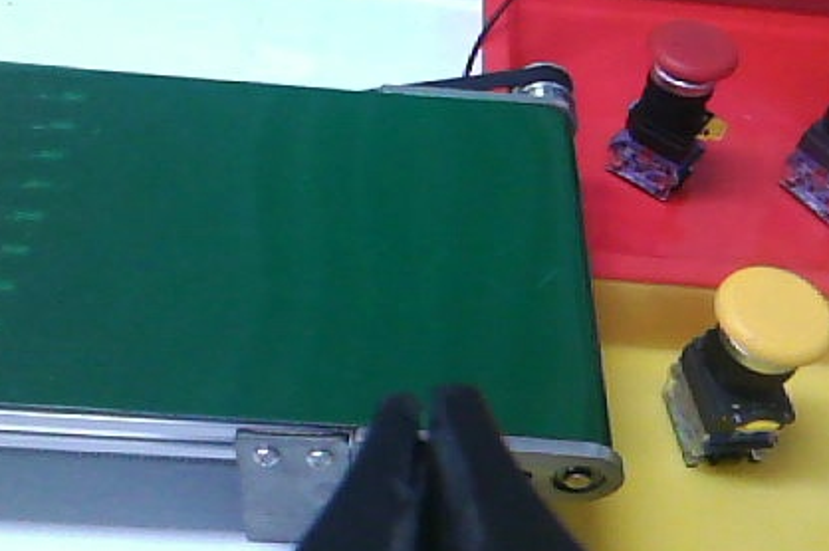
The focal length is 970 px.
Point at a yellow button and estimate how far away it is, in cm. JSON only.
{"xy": [772, 312], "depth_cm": 31.4}
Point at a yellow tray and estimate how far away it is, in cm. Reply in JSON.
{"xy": [776, 530], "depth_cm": 34.5}
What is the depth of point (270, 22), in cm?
52.1
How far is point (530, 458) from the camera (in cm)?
28.4
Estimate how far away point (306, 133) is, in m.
0.364
